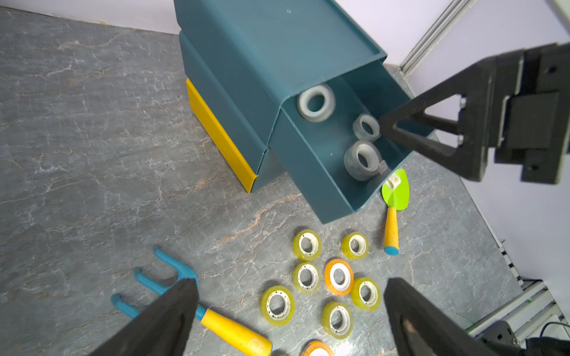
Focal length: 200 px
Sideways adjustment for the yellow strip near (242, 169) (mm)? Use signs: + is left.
72

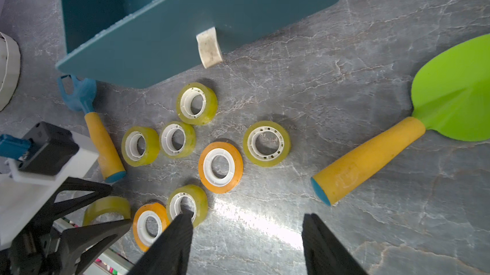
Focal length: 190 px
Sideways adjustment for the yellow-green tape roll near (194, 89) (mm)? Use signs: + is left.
62

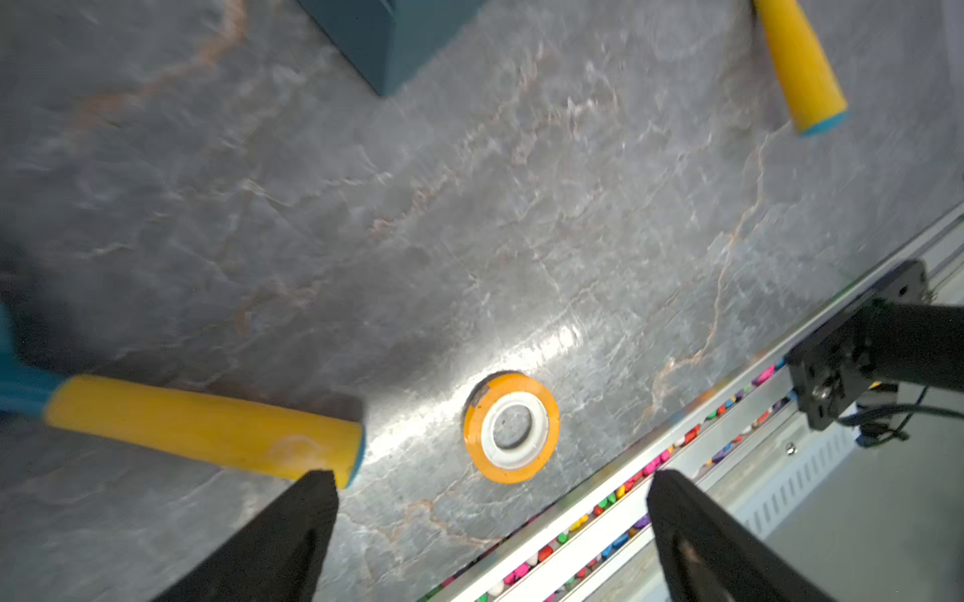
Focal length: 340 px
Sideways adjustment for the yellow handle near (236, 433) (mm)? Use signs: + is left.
95

